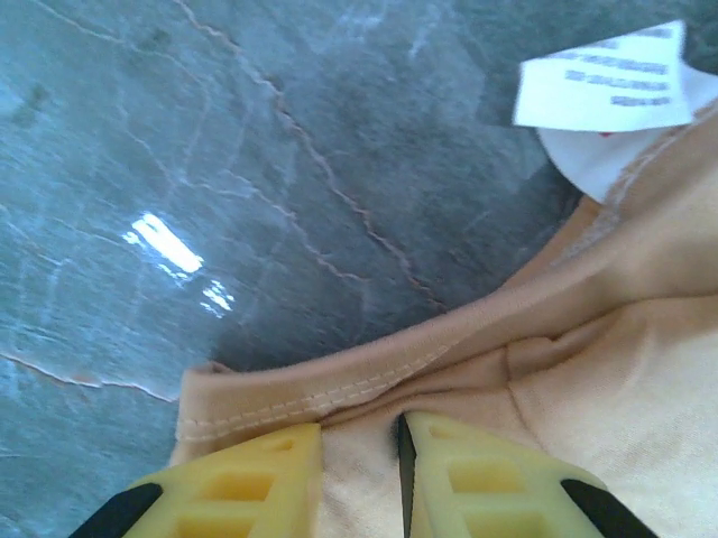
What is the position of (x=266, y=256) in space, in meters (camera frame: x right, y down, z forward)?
(-0.017, -0.003, 0.086)

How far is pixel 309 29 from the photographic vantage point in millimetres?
74

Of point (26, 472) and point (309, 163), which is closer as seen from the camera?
point (309, 163)

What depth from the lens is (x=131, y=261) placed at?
0.283 feet

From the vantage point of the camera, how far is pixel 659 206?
7.7cm

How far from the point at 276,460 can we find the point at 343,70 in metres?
0.07

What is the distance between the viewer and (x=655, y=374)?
0.09 metres

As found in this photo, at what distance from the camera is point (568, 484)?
61mm

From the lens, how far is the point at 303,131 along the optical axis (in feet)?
0.26

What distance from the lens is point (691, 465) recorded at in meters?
0.10

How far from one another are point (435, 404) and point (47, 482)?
0.306ft

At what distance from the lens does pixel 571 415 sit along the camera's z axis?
89 millimetres

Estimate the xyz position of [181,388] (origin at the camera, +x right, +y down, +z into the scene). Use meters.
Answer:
(-0.037, 0.026, 0.095)

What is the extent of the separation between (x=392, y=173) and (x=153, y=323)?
5.7 centimetres

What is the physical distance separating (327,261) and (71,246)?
5.0 centimetres

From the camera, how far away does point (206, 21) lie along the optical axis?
7.3 cm

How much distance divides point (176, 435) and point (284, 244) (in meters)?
0.05

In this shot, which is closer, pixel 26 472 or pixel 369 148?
pixel 369 148

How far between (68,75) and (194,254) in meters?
0.04

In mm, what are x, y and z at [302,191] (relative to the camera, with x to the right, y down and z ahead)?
(-10, -15, 82)
